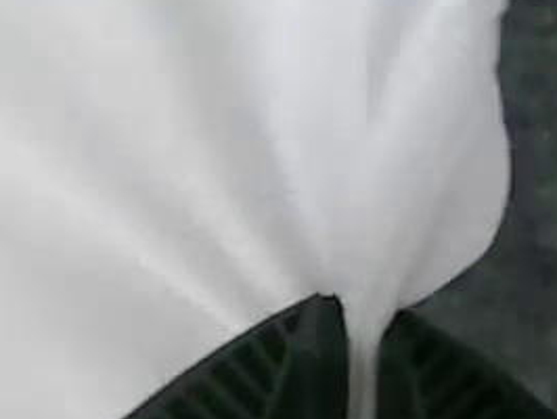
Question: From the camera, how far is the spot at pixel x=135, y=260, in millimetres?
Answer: about 164 mm

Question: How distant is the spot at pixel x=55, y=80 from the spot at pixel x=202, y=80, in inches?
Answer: about 0.9 in

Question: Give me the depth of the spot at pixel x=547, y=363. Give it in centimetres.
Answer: about 17.6 cm

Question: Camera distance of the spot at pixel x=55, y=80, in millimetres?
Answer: about 154 mm

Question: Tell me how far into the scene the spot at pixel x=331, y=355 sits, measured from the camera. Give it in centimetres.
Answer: about 12.2 cm

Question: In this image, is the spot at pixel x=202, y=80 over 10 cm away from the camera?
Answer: yes

